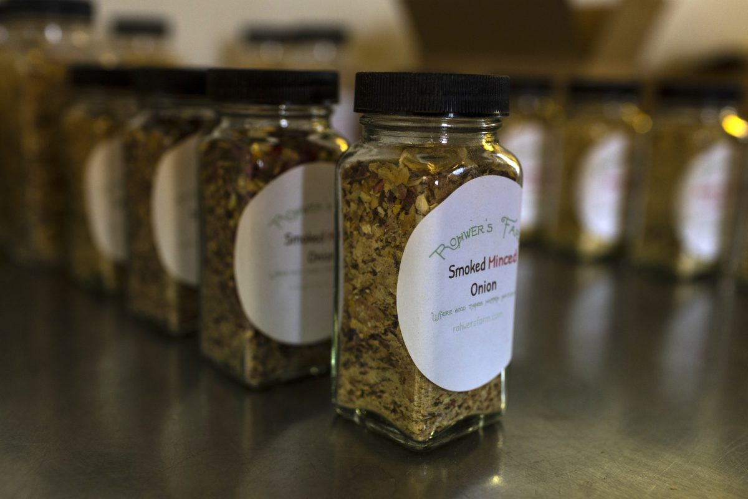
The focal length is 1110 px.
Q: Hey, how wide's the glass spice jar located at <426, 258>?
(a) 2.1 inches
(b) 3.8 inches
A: (a)
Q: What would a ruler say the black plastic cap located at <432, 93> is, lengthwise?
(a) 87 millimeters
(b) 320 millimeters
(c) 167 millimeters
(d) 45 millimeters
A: (d)
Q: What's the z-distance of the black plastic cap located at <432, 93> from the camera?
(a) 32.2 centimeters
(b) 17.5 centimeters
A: (a)
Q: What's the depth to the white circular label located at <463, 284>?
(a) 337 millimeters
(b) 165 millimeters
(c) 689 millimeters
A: (a)
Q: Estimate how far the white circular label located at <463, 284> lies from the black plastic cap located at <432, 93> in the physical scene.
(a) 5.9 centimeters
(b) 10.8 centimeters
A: (a)
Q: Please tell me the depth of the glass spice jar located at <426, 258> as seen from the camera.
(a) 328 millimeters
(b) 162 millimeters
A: (a)
